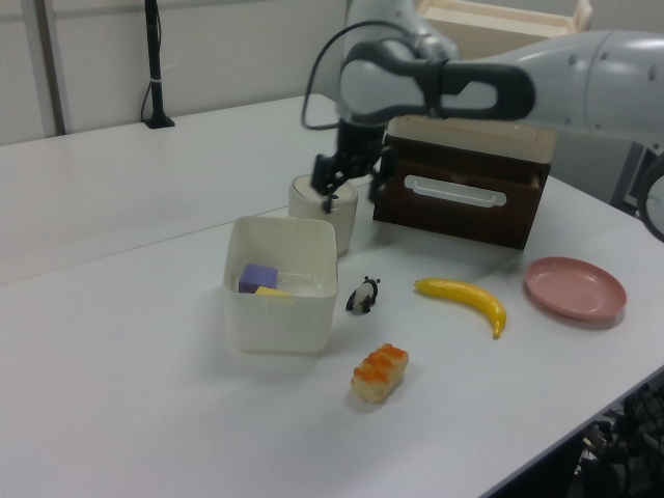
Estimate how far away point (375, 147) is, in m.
0.96
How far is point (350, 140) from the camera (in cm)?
95.3
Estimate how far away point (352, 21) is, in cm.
86.1
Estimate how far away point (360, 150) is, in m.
0.96
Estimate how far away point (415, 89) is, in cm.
73.3
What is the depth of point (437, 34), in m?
0.83
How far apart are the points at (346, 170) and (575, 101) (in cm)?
41.2
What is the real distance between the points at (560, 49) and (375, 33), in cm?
27.2
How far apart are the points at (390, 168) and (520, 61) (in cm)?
39.3
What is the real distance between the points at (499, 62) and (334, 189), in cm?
38.6
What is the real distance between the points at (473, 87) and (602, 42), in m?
0.13
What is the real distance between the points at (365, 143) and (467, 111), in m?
0.26
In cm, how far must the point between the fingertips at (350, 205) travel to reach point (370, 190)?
4.7
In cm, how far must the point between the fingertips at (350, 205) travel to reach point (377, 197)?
4.8
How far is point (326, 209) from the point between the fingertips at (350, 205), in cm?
5.2
